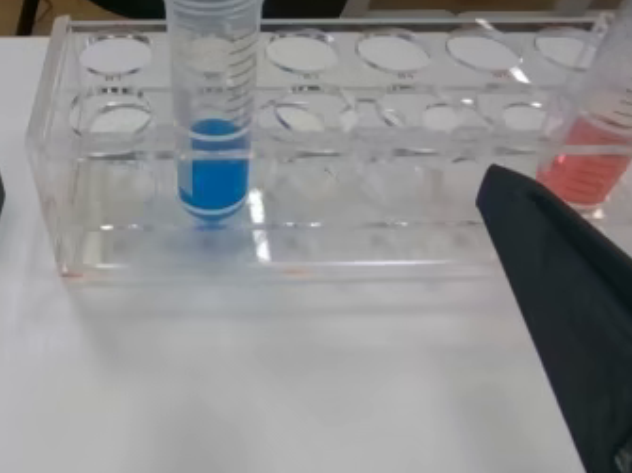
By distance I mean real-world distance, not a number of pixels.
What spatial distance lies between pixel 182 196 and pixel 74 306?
0.061 meters

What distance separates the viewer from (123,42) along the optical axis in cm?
23.0

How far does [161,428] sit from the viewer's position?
20.6 cm

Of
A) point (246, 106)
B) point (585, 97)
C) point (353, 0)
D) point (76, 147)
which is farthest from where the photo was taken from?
point (353, 0)

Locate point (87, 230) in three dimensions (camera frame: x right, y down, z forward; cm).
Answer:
(-9.7, -0.2, 24.8)

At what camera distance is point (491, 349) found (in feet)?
0.820

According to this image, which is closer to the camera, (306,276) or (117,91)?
(117,91)

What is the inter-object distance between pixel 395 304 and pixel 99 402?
121mm

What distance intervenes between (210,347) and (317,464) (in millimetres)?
55

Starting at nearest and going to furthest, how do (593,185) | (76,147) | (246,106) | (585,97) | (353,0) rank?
(76,147)
(246,106)
(585,97)
(593,185)
(353,0)

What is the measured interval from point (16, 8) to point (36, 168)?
1695 mm

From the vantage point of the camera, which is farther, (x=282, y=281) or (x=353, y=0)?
(x=353, y=0)

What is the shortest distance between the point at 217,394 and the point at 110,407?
1.50 inches

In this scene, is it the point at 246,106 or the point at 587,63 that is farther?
the point at 587,63

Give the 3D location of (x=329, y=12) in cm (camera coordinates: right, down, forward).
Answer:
(1.8, -34.8, 95.1)

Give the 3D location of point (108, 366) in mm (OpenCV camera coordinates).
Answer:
(-76, 48, 216)

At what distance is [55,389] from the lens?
206mm

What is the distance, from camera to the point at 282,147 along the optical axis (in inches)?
7.66

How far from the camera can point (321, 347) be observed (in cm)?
23.7

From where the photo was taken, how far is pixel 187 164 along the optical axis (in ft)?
0.714

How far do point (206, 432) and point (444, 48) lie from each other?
179 millimetres

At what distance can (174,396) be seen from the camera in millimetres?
214

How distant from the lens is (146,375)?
0.216m
